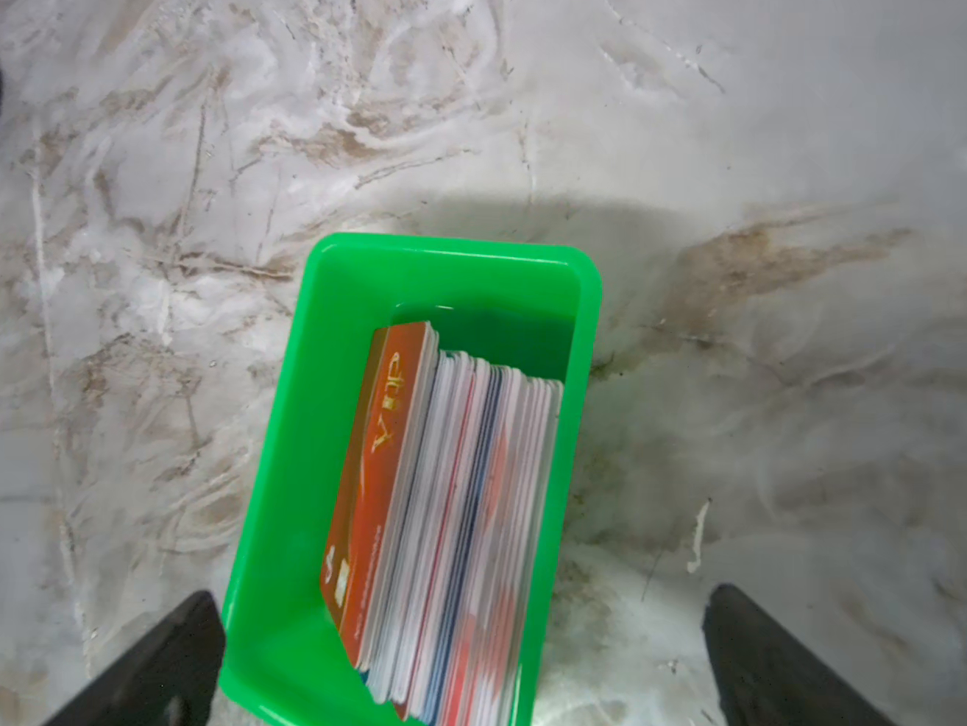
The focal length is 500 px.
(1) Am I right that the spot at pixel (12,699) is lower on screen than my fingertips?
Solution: yes
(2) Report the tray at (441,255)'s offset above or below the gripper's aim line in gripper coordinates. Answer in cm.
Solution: up: 4.3 cm
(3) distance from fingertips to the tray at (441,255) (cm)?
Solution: 8.6 cm
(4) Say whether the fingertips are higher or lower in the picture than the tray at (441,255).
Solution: lower
